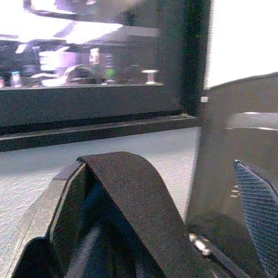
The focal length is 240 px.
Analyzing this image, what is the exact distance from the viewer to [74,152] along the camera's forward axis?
0.380 meters

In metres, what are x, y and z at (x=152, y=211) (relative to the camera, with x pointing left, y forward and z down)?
(-0.006, 0.114, 0.035)

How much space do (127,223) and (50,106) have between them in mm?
322

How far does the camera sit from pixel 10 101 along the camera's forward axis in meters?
0.346

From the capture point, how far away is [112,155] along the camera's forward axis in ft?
0.393

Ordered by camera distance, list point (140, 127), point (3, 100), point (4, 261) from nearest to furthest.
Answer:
point (4, 261)
point (3, 100)
point (140, 127)

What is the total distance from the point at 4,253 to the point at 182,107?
1.669 ft

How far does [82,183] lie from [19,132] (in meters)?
0.322

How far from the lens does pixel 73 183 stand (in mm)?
87

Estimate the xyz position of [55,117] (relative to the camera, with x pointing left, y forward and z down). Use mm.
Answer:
(139, 392, -35)

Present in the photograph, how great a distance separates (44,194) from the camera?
79mm

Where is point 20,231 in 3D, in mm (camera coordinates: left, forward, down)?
(34, 67, 27)

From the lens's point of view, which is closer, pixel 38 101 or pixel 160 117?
pixel 38 101

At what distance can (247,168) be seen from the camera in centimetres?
10.2

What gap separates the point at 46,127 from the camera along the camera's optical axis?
0.393 m

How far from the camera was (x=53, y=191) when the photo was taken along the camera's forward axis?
0.080 meters

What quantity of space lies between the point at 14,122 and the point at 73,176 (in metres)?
0.324

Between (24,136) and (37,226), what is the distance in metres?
0.326

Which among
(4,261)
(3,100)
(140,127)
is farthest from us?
(140,127)

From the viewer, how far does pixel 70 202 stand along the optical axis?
8.2cm

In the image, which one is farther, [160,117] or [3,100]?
[160,117]

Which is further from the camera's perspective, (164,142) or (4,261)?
(164,142)
